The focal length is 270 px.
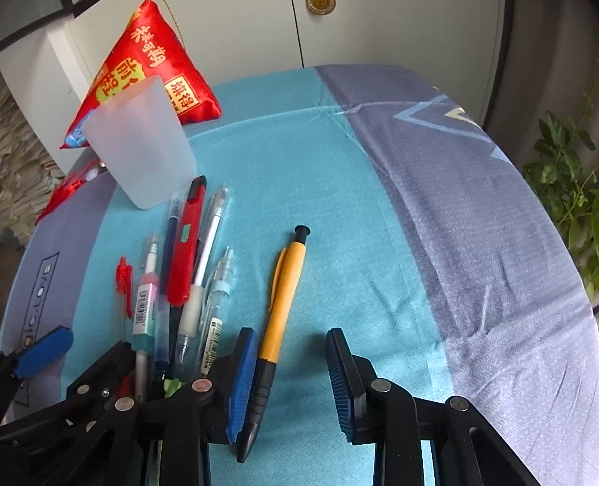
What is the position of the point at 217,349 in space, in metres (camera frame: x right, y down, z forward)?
(-0.043, 0.055, 0.126)

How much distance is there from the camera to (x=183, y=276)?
0.137 m

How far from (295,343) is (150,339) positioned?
7.7 cm

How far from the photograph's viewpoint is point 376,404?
68 mm

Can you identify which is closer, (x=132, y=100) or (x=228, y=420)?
(x=228, y=420)

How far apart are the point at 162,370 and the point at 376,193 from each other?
0.560 feet

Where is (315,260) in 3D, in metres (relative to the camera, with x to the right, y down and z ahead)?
(0.009, 0.010, 0.151)

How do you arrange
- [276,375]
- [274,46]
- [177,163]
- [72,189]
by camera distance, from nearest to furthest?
1. [276,375]
2. [177,163]
3. [72,189]
4. [274,46]

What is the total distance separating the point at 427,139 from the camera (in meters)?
0.209

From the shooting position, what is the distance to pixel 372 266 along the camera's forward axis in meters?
0.144

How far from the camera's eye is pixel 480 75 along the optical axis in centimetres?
49.1

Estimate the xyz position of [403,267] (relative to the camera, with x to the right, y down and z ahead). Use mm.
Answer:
(59, 13, 141)

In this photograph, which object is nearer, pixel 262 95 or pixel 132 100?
pixel 132 100

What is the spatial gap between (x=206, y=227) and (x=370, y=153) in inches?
5.49

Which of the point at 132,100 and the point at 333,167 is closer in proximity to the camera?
the point at 132,100

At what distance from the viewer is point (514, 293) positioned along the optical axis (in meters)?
0.119

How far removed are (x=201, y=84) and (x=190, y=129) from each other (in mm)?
58

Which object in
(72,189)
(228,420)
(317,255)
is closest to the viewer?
(228,420)

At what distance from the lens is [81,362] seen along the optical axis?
12.4 cm

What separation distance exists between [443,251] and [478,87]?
28.25 inches

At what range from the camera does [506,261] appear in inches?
5.23

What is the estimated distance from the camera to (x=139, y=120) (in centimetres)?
14.1

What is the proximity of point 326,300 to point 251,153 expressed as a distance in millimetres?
149
